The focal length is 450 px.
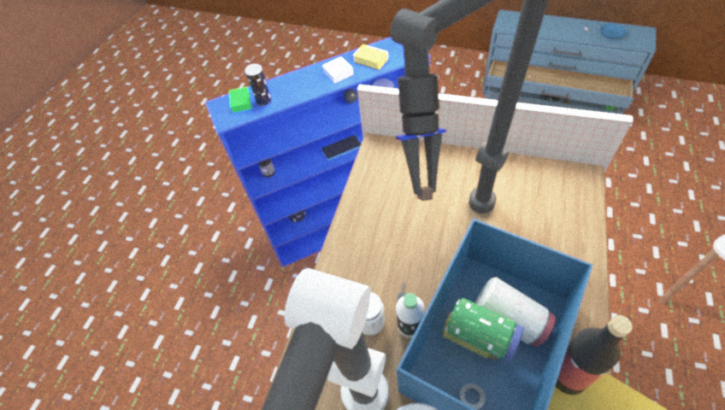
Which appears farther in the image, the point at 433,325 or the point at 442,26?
the point at 433,325

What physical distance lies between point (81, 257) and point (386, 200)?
71.95 inches

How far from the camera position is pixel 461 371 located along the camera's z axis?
0.98m

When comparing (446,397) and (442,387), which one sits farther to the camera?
(442,387)

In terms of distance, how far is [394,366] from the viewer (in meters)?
1.00

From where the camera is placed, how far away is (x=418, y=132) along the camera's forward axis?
753 millimetres

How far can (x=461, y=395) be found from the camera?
36.79 inches

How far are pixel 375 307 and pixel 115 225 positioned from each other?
1943 millimetres

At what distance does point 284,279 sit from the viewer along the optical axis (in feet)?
6.92

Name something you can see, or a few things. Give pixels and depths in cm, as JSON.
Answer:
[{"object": "bottle", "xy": [409, 314], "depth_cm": 95.0}, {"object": "jar", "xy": [517, 310], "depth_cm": 94.7}]

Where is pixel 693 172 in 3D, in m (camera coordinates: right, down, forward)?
(1.682, -0.163, 2.269)

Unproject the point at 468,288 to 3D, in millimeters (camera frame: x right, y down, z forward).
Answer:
(258, 204, 1094)

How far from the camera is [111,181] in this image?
2.58 m

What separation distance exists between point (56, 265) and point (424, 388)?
219.8 cm

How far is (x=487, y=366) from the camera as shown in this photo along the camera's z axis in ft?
3.22

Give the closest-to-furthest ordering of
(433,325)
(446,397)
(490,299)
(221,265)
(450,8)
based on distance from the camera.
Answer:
(450,8) < (446,397) < (490,299) < (433,325) < (221,265)

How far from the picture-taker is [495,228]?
3.258 ft

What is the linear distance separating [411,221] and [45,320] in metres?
1.90
